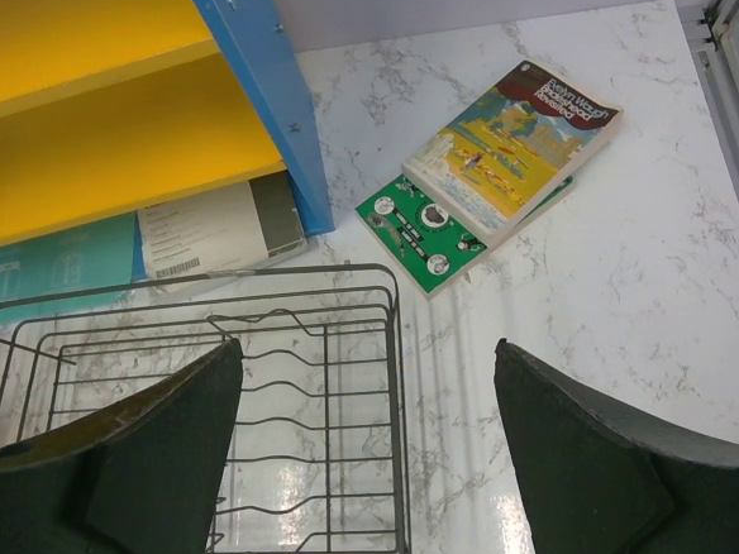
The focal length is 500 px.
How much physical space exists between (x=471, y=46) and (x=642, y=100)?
213 millimetres

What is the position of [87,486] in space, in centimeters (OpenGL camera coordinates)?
(-4.0, -3.0, -6.9)

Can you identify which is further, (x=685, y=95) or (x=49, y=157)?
(x=685, y=95)

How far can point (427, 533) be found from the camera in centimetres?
43.6

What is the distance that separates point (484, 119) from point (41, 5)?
1.306 feet

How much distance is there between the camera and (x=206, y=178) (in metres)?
0.44

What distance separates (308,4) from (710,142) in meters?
0.48

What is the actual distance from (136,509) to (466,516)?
16.28 inches

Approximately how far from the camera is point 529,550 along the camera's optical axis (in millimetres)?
417

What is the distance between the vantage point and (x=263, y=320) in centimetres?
53.7

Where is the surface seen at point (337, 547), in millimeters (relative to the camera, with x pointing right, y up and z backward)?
(-29, -246, -444)

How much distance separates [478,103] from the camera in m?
0.54

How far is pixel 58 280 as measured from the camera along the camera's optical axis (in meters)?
0.59

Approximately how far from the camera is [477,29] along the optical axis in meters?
0.63

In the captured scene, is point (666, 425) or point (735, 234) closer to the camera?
point (666, 425)

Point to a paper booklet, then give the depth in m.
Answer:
(210, 229), 0.563 m

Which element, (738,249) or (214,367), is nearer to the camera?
(214,367)

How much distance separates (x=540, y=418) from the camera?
107mm
